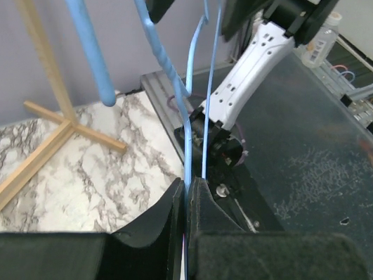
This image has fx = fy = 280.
Estimate the distance between the camera and the point at (119, 123). [inches]
roughly 27 inches

Depth-wise, which is further back, the point at (2, 204) or the point at (194, 199)?
the point at (2, 204)

Tell me the distance from the viewpoint to the point at (159, 70). [inches]
roughly 31 inches

What's the distance between the point at (2, 204) and the point at (41, 174)? [inches]
roughly 3 inches

How far back from the lens is the point at (41, 174)? [inches]
roughly 23 inches

How far away from the viewer does the point at (103, 209) sit? [inches]
roughly 22 inches

For this image, determine the depth of the point at (111, 162). [inches]
roughly 24 inches

